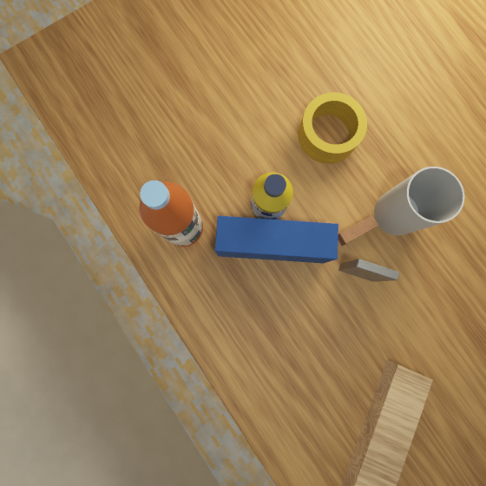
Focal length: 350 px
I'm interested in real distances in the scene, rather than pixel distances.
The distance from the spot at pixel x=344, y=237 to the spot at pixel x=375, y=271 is 9.2 centimetres.
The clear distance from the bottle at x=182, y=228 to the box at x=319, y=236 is 2.9 centimetres.
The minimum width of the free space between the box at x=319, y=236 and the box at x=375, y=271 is 2.7 centimetres.
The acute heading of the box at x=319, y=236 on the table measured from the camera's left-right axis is 4°.
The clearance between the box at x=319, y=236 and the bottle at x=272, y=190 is 1.1 centimetres.
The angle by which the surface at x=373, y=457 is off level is 0°.
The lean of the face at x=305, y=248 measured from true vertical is 90°.
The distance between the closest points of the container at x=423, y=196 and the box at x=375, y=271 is 7.4 centimetres.
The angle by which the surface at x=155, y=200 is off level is 0°.
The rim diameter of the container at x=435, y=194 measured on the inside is 7.5 centimetres.
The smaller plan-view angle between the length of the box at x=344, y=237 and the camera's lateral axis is 29°.
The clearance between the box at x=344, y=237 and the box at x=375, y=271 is 3.0 centimetres.
